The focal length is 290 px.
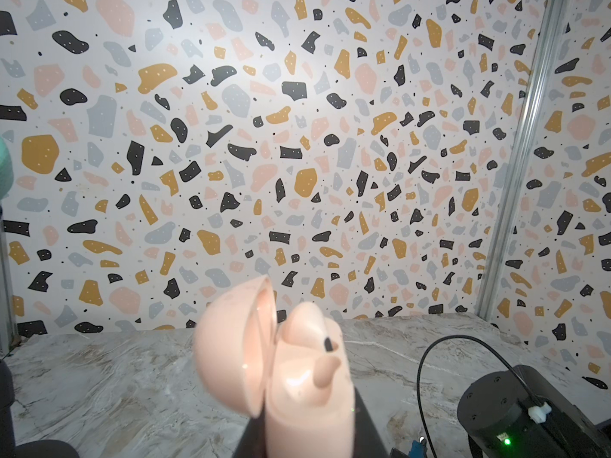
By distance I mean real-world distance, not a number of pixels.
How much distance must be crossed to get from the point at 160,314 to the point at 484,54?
0.99 meters

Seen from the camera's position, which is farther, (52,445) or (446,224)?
(446,224)

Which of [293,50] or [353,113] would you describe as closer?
[293,50]

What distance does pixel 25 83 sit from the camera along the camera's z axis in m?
0.50

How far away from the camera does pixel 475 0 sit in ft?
2.35

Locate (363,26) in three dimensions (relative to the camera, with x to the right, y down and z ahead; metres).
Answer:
(0.126, -0.411, 0.651)

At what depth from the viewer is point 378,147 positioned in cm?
72.3

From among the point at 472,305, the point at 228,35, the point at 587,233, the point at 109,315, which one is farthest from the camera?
the point at 472,305

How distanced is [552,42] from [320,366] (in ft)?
3.52

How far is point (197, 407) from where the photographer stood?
1.428 ft

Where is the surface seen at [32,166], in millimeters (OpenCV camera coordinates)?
(-491, -104, 529)

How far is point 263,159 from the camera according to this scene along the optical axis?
644mm

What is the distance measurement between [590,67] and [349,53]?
0.59m

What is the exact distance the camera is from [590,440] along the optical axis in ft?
0.60

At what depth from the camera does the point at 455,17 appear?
0.71 meters

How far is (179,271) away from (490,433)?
1.984ft

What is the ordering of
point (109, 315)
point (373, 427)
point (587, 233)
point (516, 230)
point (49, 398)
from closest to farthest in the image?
point (373, 427), point (49, 398), point (109, 315), point (587, 233), point (516, 230)

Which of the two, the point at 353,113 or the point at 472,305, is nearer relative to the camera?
the point at 353,113

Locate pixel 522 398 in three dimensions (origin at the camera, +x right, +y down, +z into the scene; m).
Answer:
(0.159, 0.116, 0.205)

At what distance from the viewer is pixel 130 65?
536 mm

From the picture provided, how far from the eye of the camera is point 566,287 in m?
0.73

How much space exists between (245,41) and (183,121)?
189 millimetres

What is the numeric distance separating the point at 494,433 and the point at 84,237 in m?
0.69
